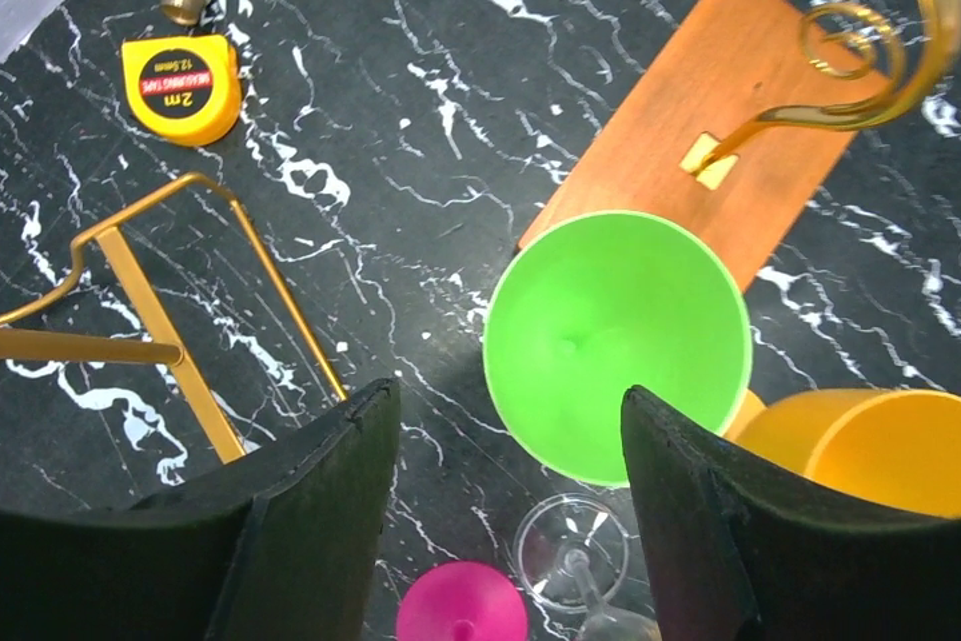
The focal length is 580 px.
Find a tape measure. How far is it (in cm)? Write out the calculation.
Location: (179, 70)
Edge pixels: (127, 97), (240, 85)
Span in pixels = sqrt((240 - 127)^2 + (97 - 85)^2) = 114 px
Actual span ≈ 5.9 cm
Depth = focal length * actual span / span in pixels = 580 * 5.9 / 114 = 30.0 cm
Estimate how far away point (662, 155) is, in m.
0.327
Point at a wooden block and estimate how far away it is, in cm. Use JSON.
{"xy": [729, 70], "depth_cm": 33.1}
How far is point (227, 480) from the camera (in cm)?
8.4
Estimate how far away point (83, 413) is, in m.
0.323
